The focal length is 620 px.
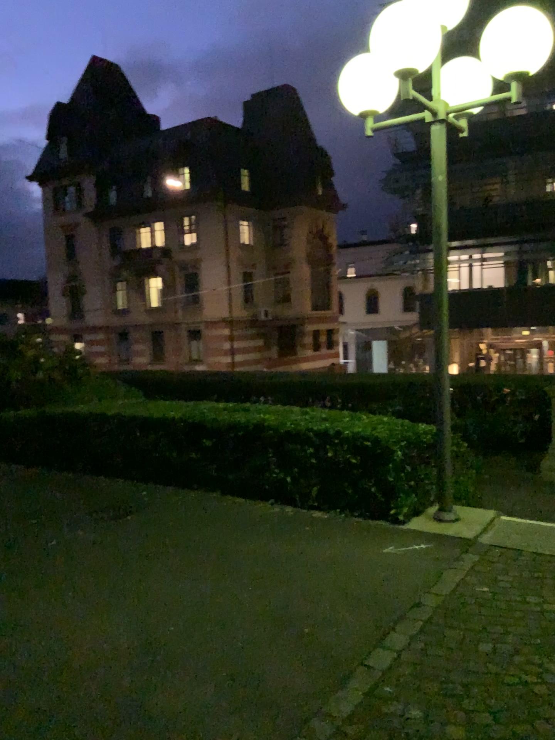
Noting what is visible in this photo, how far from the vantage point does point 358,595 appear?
3658 mm

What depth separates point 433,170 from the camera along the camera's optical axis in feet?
16.1

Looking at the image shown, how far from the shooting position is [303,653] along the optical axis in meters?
3.03

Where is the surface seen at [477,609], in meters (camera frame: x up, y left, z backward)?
(-1.39, -1.12, -3.45)

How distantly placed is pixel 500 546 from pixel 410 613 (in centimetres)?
128

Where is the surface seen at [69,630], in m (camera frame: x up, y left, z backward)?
(-1.47, 1.13, -3.37)

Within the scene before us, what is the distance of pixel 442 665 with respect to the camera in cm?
290

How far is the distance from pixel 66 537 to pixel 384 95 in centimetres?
415

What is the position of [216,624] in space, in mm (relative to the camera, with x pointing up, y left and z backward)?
(-1432, 325, -3365)

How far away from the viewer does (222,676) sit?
2.85 meters

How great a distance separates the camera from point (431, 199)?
491 cm

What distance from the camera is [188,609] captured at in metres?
3.56

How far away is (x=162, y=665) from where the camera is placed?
2973 millimetres

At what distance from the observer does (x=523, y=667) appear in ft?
9.42
